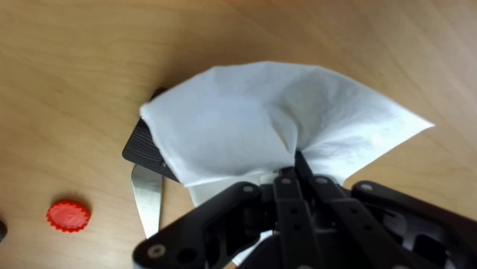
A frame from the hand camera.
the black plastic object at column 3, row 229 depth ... 9 in
